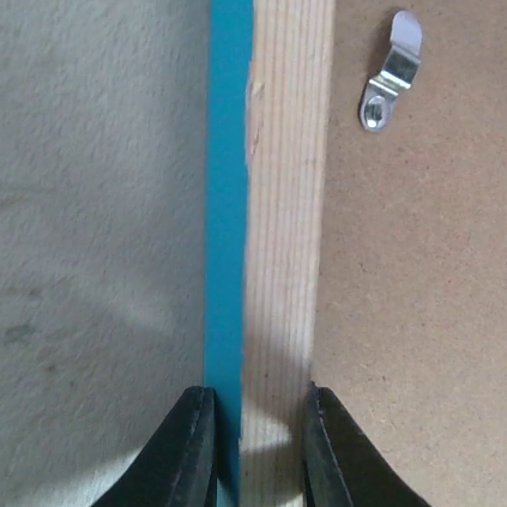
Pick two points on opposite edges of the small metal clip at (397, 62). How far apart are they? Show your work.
Actual size ~ 2.6 cm
Edges: (370, 131), (416, 19)
Size in pixels = sqrt((416 - 370)**2 + (131 - 19)**2) = 121 px
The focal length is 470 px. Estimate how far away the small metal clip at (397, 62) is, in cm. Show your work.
Depth = focal length * actual size / size in pixels = 470 * 2.6 / 121 = 10.1 cm
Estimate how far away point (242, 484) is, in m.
0.082
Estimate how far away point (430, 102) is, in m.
0.111
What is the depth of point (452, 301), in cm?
12.9
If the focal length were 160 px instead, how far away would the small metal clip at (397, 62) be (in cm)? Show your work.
Depth = focal length * actual size / size in pixels = 160 * 2.6 / 121 = 3.4 cm
